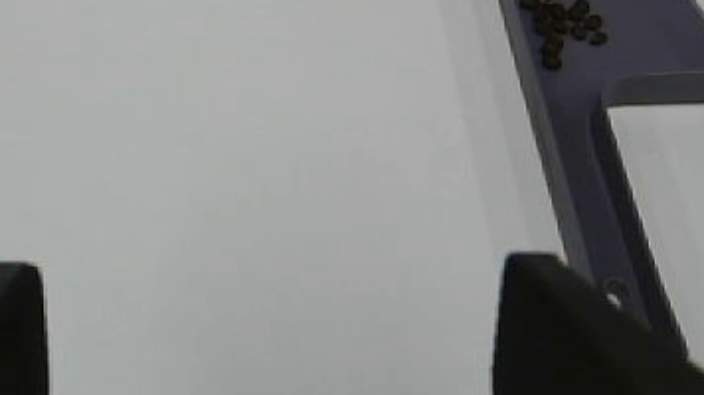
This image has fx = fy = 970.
end effector advance needed to reach the dustpan: 31.4 centimetres
lateral correction for the beans: 13.6 centimetres to the right
tool tip to the beans along axis: 32.0 centimetres
the dustpan side-to-side offset from the jaws: 16.5 centimetres to the right
